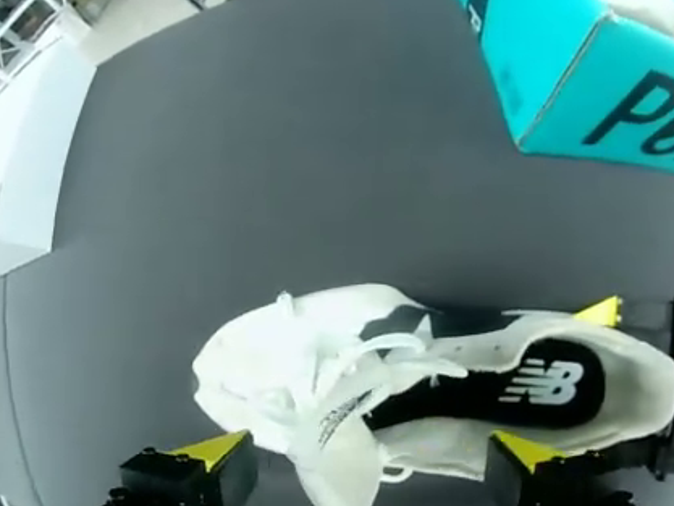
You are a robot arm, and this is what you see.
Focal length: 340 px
Checking: how far is the dark insole seen at [532, 387] from point [317, 186]?
The real-world distance between the dark insole seen at [532, 387] and point [317, 186] is approximately 8.3 inches.
Point [191, 330] nearer to the lens than the dark insole seen at [532, 387]?
nope
Need the closer of point [375, 206] and point [246, 46] to the camera.
Comparing point [375, 206] with point [246, 46], the nearer to the camera is point [375, 206].
